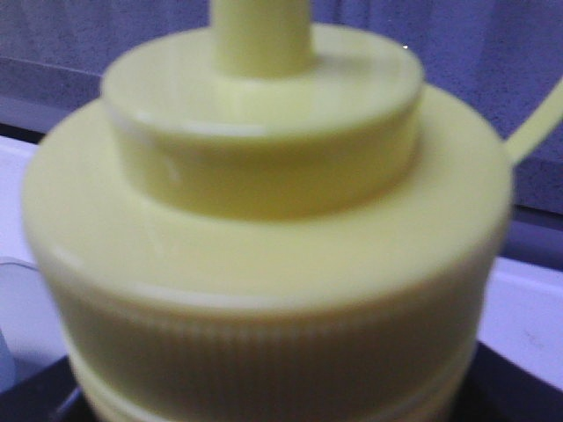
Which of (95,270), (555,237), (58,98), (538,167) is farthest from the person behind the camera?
(58,98)

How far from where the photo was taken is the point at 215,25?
0.06 meters

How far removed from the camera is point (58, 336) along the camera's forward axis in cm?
24.4

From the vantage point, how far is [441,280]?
0.05 meters

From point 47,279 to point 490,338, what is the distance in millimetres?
304

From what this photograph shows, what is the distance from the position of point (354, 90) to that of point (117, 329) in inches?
1.61

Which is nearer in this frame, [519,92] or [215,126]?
[215,126]

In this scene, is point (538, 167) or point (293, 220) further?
point (538, 167)

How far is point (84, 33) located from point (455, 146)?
1.548 ft

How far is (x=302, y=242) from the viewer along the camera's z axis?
0.164 ft

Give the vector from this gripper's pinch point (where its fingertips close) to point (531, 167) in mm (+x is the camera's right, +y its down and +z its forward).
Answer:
(165, -54, 173)

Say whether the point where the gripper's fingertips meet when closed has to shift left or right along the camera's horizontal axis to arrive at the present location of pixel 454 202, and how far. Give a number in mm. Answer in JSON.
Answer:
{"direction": "right", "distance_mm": 20}

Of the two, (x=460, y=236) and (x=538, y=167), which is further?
(x=538, y=167)

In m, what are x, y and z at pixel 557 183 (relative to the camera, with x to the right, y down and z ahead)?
(0.185, -0.012, 0.290)

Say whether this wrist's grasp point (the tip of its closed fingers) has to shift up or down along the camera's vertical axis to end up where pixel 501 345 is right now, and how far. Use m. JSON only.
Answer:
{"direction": "down", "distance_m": 0.063}

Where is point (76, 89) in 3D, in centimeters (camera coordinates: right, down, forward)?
(-18.2, -10.0, 39.1)

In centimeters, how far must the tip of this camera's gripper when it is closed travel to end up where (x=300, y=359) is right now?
7.0

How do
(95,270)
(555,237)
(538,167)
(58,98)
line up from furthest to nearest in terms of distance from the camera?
(58,98) → (555,237) → (538,167) → (95,270)

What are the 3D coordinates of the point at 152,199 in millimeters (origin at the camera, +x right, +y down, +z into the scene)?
(-16, 0, 54)

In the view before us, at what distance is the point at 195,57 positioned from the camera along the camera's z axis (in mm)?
61

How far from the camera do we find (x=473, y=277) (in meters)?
0.05

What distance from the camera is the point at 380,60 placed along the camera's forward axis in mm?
64

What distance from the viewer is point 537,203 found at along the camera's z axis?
30.3 centimetres

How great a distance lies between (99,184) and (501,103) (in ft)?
1.17

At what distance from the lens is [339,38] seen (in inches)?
2.67

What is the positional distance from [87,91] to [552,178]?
14.73 inches
